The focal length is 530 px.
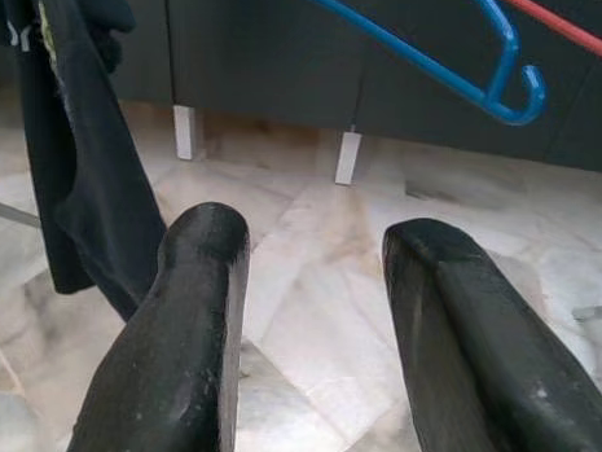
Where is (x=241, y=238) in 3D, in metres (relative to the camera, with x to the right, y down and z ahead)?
(-0.011, 0.002, 0.096)

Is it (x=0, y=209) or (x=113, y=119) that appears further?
(x=0, y=209)

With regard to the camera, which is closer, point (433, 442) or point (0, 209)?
point (433, 442)

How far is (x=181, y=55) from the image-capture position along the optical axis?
3.345 feet

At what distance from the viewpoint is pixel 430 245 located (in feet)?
0.282

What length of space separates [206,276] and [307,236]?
108.4 cm

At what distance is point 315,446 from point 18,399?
0.485m

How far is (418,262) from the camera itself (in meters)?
0.084

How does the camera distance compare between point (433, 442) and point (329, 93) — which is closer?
point (433, 442)

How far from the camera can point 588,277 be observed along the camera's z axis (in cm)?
114.8

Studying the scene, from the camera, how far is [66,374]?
0.877 meters

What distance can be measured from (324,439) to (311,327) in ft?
0.690

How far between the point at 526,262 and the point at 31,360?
1.000 meters

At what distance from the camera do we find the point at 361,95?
3.343 ft

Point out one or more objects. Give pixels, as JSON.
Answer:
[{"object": "blue hanger", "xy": [429, 44]}]

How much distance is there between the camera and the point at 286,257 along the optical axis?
1.107 metres

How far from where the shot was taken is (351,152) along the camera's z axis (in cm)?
121.7

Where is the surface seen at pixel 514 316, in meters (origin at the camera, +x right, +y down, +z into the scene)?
(0.027, 0.012, 0.069)
